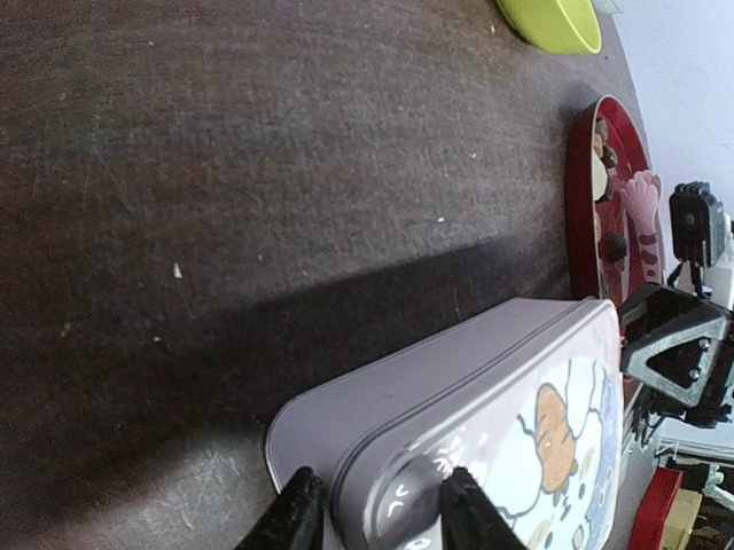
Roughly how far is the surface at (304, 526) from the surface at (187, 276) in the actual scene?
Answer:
Roughly 3.1 inches
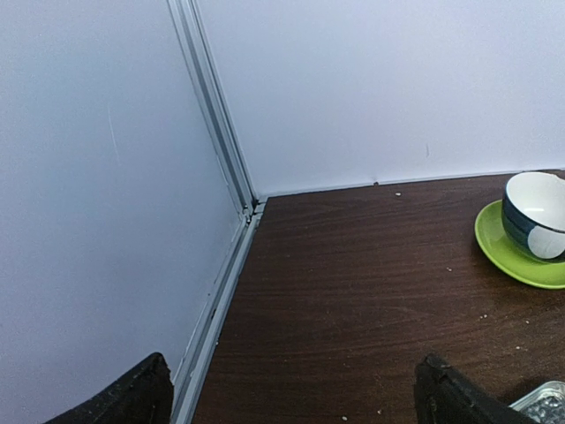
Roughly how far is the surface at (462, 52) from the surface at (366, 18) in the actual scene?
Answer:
Roughly 5.9 inches
